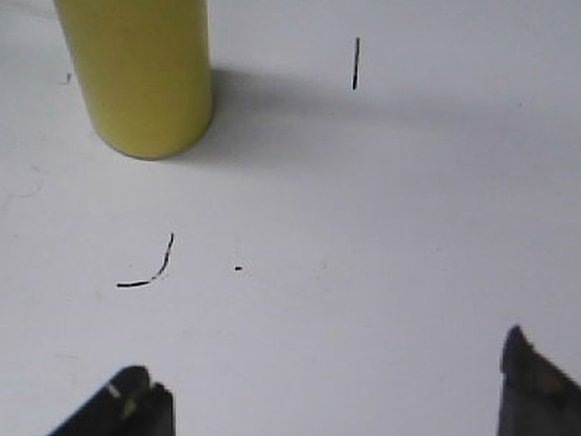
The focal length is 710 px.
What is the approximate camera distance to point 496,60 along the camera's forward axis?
0.42 meters

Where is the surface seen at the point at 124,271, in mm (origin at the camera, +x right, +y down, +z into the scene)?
(-78, 25, 339)

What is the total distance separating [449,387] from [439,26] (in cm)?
21.9

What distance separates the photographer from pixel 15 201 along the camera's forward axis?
0.35 meters

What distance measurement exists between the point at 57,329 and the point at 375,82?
0.21 meters

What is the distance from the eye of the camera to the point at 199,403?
0.31m

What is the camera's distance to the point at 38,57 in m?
0.40

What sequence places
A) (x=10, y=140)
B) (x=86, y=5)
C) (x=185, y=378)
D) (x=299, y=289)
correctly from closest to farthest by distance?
(x=86, y=5), (x=185, y=378), (x=299, y=289), (x=10, y=140)

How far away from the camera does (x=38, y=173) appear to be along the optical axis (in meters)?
0.36

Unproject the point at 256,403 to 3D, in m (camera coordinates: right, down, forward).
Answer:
(-0.015, 0.081, 0.313)

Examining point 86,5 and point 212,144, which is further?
point 212,144

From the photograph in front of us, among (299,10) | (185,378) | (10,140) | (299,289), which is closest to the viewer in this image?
(185,378)

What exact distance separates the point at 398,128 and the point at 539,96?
3.46 inches

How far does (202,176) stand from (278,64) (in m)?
0.08

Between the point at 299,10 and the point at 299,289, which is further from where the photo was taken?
the point at 299,10

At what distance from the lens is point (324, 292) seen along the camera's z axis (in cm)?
34.0

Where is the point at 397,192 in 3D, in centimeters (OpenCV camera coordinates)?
(5.6, -1.3, 37.0)

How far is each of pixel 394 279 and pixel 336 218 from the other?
0.04m

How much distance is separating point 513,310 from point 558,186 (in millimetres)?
79

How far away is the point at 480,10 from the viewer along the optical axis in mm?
435

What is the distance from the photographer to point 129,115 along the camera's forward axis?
1.105 feet

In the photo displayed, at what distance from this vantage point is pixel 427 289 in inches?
13.56

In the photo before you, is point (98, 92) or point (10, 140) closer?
point (98, 92)
